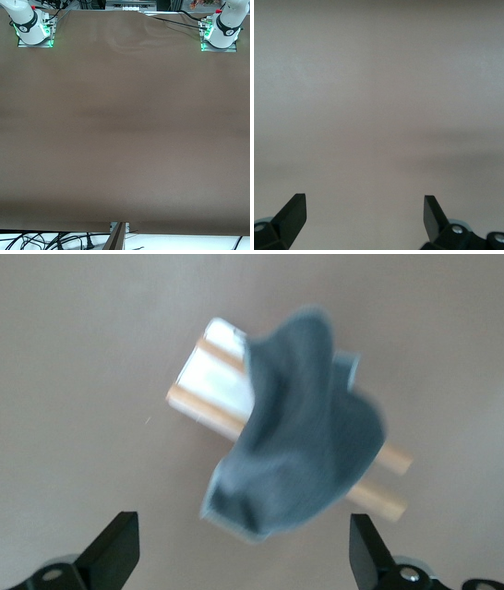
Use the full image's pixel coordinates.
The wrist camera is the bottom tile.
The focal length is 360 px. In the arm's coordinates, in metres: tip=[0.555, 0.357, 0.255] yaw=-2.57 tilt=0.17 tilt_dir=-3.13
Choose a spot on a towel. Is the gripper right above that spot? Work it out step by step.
Towel: at (293, 439)
Going straight down, the gripper lands at: (228, 399)
Gap right in the picture ≈ 0.047 m
Gap up in the picture ≈ -0.004 m
Picture right, in the arm's axes = (cos(yaw), sin(yaw)) = (cos(-2.57), sin(-2.57)) = (-0.841, -0.541)
Picture up, in the arm's axes = (-sin(yaw), cos(yaw)) = (0.541, -0.841)
Move = gap right × picture right + gap up × picture up = 0.047 × (-0.841, -0.541) + (-0.004) × (0.541, -0.841) = (-0.042, -0.022) m
New position = tip + move = (0.555, 0.357) + (-0.042, -0.022) = (0.513, 0.335) m
Distance to move = √((-0.042)² + (-0.022)²) = 0.047 m
Lined up (within 0.02 m)? 0.047 ≥ 0.02, so no
